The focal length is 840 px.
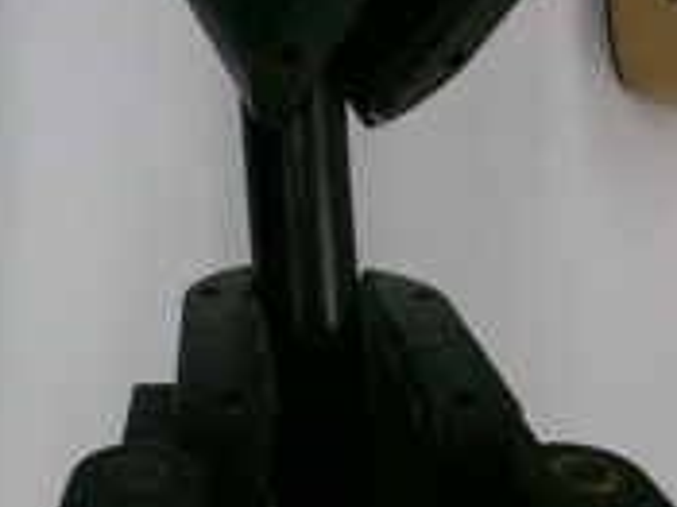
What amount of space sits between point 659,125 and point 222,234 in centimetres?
19.9

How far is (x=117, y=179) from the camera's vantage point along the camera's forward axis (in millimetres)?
185

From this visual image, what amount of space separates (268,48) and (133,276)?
0.375ft

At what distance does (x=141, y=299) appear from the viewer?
0.610 ft

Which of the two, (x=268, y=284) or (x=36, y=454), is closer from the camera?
(x=268, y=284)

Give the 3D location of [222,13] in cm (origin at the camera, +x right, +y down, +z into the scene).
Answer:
(-1.2, -2.4, 8.6)

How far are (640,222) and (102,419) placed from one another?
0.215 metres

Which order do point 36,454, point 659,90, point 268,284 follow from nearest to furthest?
point 268,284 → point 36,454 → point 659,90

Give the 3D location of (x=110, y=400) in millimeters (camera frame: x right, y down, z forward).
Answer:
(-50, 32, 178)

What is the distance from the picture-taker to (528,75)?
0.284 m

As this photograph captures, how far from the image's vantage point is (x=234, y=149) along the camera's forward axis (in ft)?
0.679

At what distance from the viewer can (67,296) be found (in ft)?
0.573

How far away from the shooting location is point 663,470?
0.309m

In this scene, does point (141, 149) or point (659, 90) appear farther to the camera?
point (659, 90)

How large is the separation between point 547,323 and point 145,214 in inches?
5.65

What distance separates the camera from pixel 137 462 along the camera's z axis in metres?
0.066

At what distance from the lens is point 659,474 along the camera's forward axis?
308 mm

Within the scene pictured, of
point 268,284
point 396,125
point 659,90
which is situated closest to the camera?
point 268,284

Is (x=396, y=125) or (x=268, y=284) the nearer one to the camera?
(x=268, y=284)

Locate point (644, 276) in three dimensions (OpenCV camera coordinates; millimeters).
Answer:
(107, 9, 313)

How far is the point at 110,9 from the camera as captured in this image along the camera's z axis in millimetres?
189

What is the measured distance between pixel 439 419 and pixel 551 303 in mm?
216

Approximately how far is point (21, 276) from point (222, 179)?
56 millimetres
